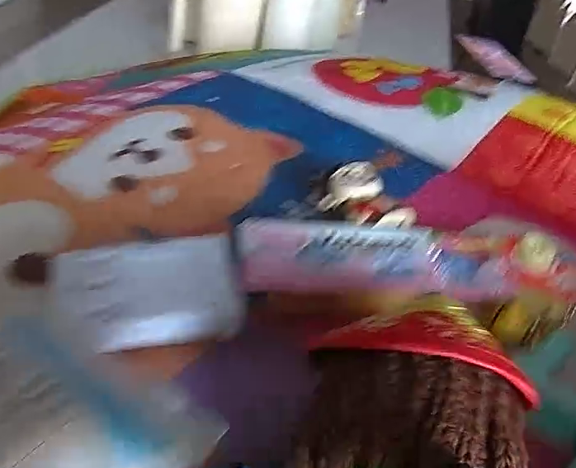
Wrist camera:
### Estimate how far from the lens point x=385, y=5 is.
1175 millimeters

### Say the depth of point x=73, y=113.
421 millimeters

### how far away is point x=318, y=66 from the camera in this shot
502 millimeters

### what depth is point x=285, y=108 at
426 millimeters

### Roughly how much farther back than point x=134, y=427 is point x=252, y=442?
47 millimeters

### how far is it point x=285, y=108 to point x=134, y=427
302 millimeters

